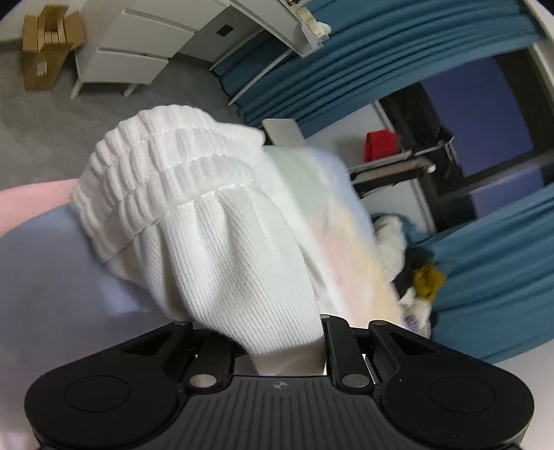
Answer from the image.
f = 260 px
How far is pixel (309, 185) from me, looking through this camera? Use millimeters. about 454mm
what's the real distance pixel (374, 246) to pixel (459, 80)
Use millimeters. about 1700mm
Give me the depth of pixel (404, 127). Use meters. about 1.525m
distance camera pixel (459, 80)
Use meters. about 1.329m
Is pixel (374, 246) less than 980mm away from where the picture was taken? yep
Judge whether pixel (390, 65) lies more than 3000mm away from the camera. nope
